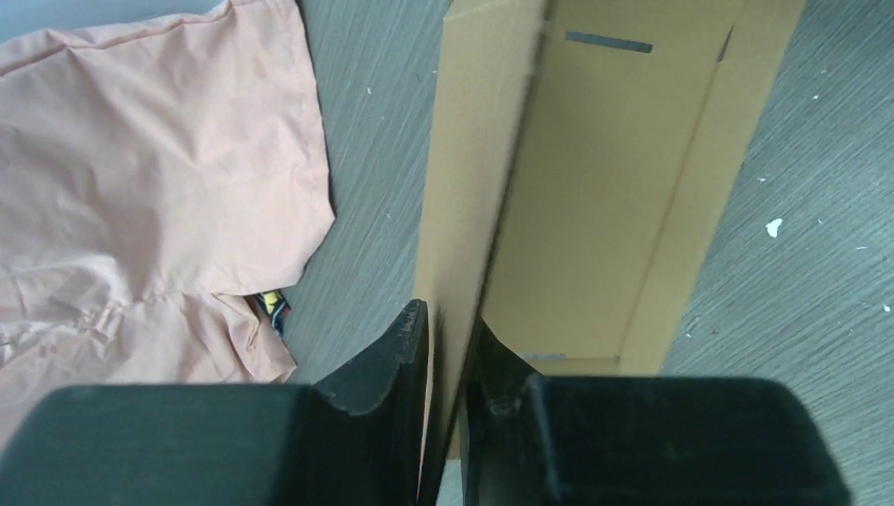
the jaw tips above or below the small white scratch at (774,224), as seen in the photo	below
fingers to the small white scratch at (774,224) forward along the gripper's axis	9.1 centimetres
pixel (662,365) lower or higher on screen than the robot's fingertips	lower
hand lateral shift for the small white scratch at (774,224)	right 18.3 centimetres
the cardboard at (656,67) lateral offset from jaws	right 10.9 centimetres
